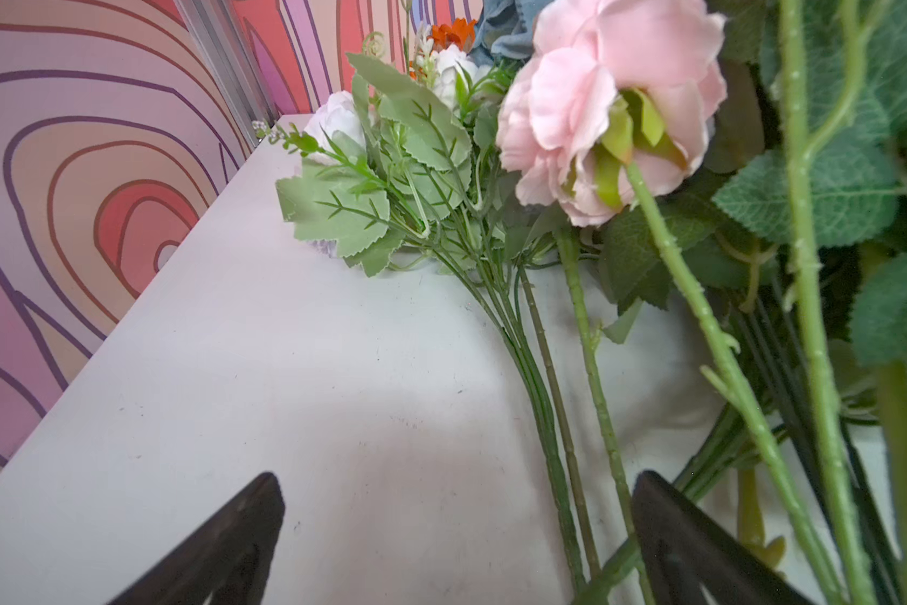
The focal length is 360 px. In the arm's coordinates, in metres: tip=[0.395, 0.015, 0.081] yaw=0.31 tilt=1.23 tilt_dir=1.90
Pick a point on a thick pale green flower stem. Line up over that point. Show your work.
Thick pale green flower stem: at (735, 387)
Where the gripper would land: (466, 553)
Gap right in the image ≈ 0.077 m
Gap up in the image ≈ 0.020 m
Image right, in the arm's axes = (cos(yaw), sin(yaw)) = (cos(0.31), sin(0.31)) = (0.952, 0.305)
Image up, in the arm's axes = (-sin(yaw), cos(yaw)) = (-0.305, 0.952)
Move = gap right · image right + gap up · image up = 0.077 · (0.952, 0.305) + 0.020 · (-0.305, 0.952) = (0.067, 0.043) m
Goal = tip + move = (0.395, 0.015) + (0.067, 0.043) = (0.462, 0.058) m
Length of the move = √(0.067² + 0.043²) = 0.080 m
Lined up already (within 0.02 m)? 0.080 ≥ 0.02, so no
